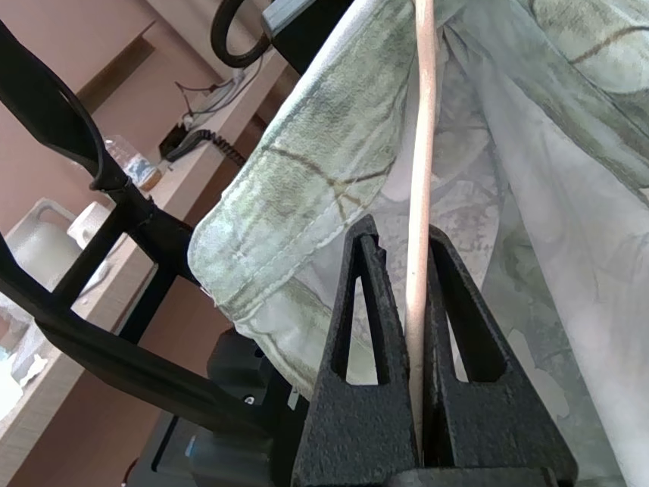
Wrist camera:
Operator: Guess how far pixel (120, 42) is from the lens. I need it in inches. Digits only.
Robot: 54.6
Operator: depth of pixel (160, 451)
I need it in inches. Digits only.
Robot: 20.9
Operator: Can you tell me whether pixel (177, 57) or pixel (219, 394) is closer to the camera?
Robot: pixel (219, 394)
Operator: Can you tell how far pixel (254, 391) is from the camera (inches)? Digits only.
Robot: 11.7
Operator: Depth estimate for pixel (31, 92), please. I need it in inches. Digits only.
Robot: 8.8
Operator: From where this photo was taken, how far away is pixel (117, 69) (inches)? Digits only.
Robot: 54.3
